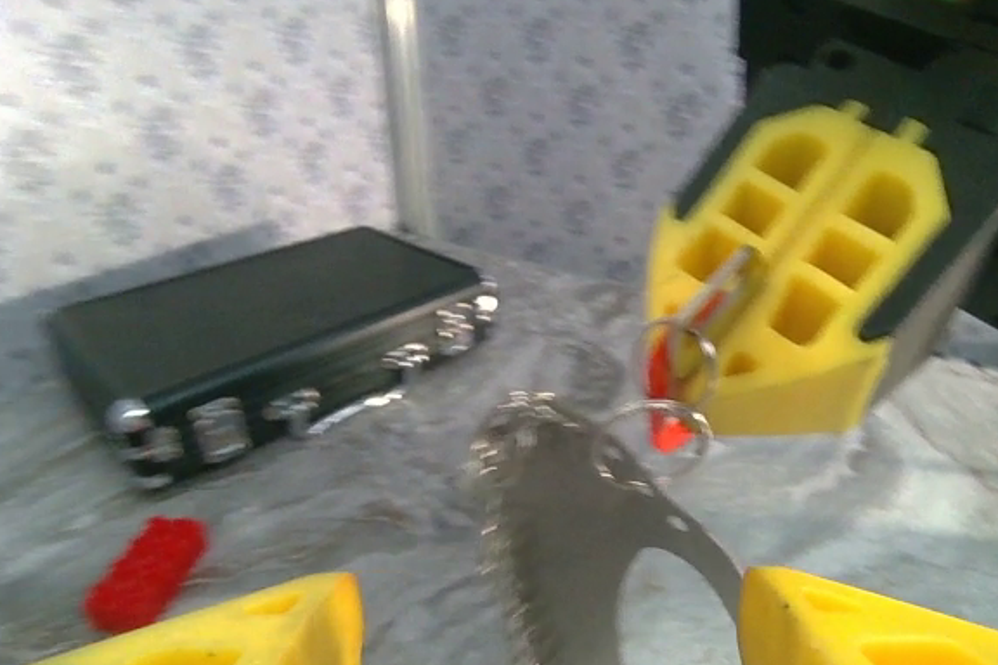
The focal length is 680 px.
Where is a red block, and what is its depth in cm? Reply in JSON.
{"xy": [130, 598], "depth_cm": 34.2}
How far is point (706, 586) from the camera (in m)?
0.37
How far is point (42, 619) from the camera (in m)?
0.35
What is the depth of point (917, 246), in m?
0.12
